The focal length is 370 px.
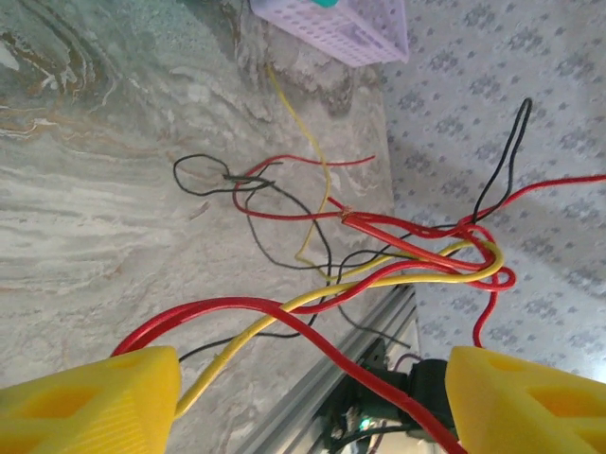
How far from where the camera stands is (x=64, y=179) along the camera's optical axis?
202 millimetres

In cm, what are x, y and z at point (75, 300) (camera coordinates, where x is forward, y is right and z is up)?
(20.3, -12.8, -4.0)

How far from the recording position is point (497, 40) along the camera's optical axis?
0.624 meters

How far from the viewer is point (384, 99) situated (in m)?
0.736

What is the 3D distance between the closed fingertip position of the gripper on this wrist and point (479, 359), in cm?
3.9

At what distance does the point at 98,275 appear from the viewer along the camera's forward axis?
215 millimetres

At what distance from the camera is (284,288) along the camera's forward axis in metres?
0.376

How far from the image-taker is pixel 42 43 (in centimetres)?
19.5

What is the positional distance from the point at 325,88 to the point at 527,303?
1.759ft

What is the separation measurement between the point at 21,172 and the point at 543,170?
0.703 metres

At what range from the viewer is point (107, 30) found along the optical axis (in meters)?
0.226

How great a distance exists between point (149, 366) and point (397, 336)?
0.639 m

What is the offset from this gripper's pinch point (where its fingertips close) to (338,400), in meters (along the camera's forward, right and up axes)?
(0.353, 0.036, -0.174)

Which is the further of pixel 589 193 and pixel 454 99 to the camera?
pixel 454 99

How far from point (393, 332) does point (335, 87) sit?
0.419 m

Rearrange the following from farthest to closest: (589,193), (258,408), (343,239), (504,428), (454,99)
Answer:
(454,99), (589,193), (343,239), (258,408), (504,428)

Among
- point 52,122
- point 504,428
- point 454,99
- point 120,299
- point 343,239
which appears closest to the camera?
point 504,428

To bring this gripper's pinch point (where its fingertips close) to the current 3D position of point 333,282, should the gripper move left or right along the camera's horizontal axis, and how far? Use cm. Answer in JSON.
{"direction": "right", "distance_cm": 3.1}

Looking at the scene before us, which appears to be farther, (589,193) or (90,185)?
(589,193)

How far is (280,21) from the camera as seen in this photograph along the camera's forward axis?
366 millimetres

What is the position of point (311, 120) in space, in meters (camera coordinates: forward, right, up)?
(0.438, 0.004, 0.126)

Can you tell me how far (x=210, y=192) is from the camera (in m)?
0.295

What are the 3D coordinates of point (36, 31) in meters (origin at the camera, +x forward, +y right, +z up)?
(0.193, -0.142, 0.103)

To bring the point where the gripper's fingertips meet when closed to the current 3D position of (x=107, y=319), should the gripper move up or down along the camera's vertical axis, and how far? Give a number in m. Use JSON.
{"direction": "down", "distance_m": 0.019}

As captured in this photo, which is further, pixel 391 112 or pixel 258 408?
pixel 391 112

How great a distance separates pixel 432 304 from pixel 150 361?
29.62 inches

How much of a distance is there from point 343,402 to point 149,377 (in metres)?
0.425
